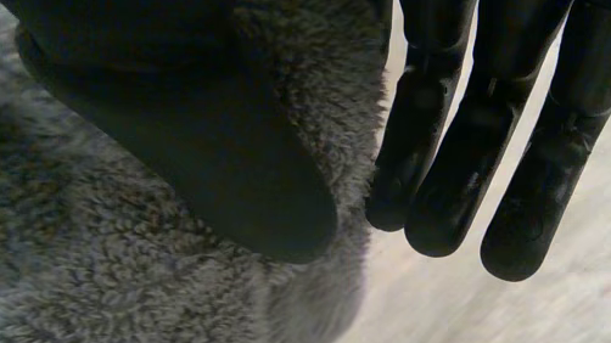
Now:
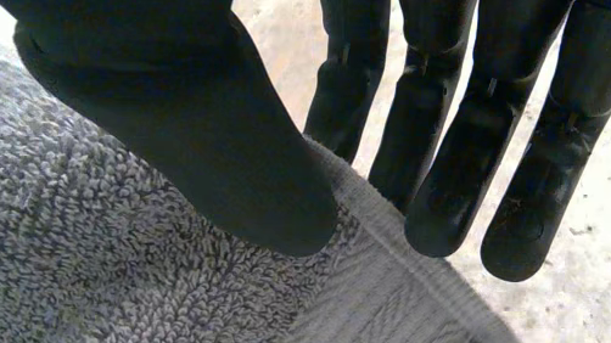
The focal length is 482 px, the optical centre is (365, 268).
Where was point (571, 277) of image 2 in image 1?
out of view
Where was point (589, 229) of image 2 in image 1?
out of view
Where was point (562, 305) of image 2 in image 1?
out of view
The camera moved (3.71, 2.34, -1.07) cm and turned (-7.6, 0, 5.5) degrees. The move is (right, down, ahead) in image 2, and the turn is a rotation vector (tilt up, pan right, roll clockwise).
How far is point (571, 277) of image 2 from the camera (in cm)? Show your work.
Match in image 1: out of view, so can't triangulate
Depth by eye ~ 54.7 cm
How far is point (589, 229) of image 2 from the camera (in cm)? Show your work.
Match in image 1: out of view, so can't triangulate
Depth by eye ~ 55.8 cm
